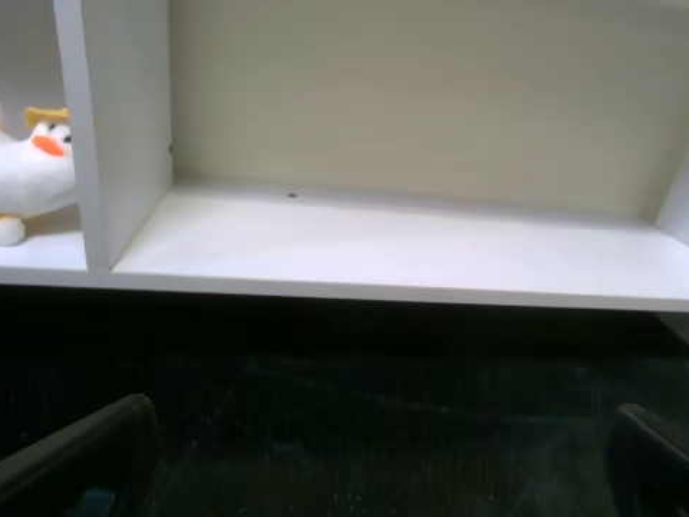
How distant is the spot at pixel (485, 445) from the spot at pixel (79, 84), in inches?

12.9 in

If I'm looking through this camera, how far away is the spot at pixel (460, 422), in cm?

33.1 cm

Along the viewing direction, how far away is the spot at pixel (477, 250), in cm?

38.4 cm

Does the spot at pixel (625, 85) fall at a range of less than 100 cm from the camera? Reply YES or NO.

YES

